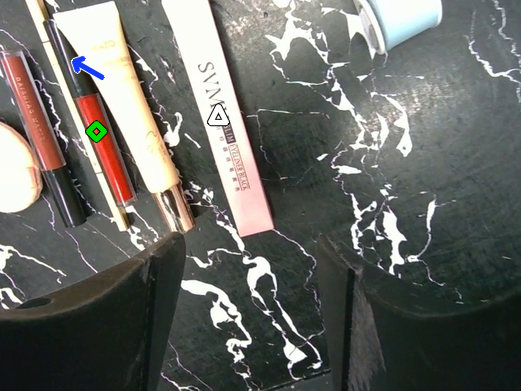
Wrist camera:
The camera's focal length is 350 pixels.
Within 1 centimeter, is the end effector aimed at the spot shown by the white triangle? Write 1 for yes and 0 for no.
0
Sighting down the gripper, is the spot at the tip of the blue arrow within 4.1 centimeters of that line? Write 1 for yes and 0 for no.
0
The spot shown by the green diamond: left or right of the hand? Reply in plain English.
The side of the gripper that the spot shown by the green diamond is on is the left.
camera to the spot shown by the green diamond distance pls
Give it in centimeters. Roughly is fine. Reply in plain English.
The spot shown by the green diamond sits 19 centimeters from the camera.
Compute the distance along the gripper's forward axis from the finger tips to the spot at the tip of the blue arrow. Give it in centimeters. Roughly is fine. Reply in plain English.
The fingertips would draw even with the spot at the tip of the blue arrow after a forward move of 9 centimeters.
